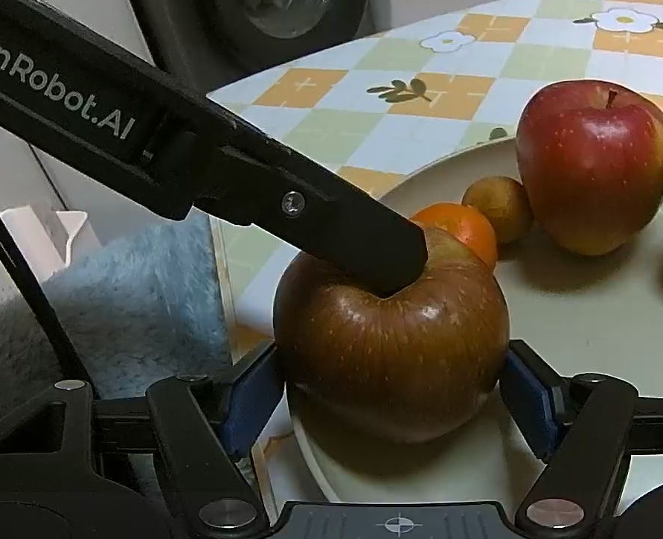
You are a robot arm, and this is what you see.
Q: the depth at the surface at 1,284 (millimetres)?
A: 709
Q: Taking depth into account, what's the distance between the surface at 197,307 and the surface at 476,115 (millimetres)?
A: 181
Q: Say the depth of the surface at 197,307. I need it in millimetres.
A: 258
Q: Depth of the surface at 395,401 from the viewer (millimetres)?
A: 119
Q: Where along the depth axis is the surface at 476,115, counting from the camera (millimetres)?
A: 295
